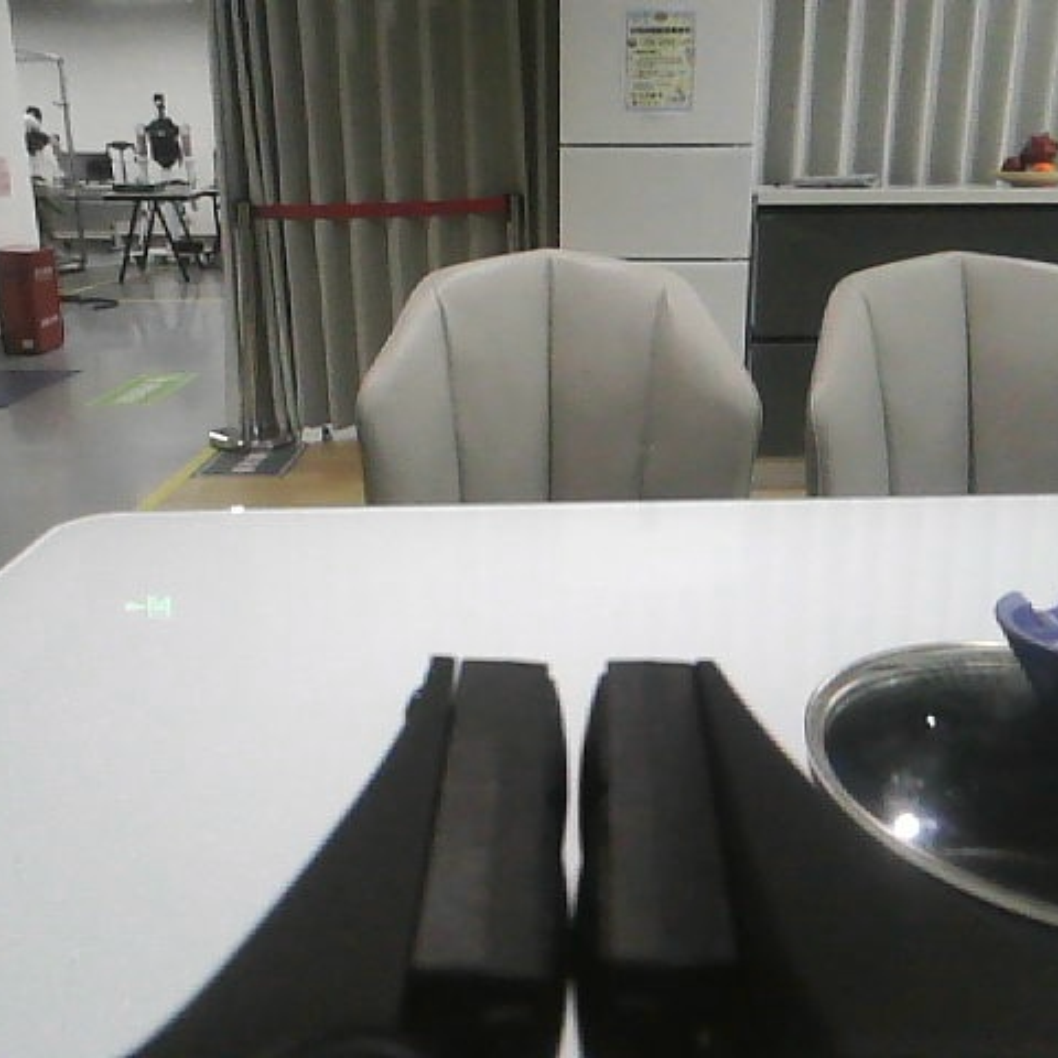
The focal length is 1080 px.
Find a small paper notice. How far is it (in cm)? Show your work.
Pixel: (657, 62)
Edges: (624, 60), (695, 60)
Span in the image = 695 − 624 = 71 px
Actual span ≈ 19.6 cm
Depth = focal length × actual span ÷ span in the image = 1080 × 19.6 ÷ 71 = 298.1 cm
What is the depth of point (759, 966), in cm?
7.6
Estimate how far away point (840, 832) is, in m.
0.09
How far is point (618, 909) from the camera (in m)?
0.08
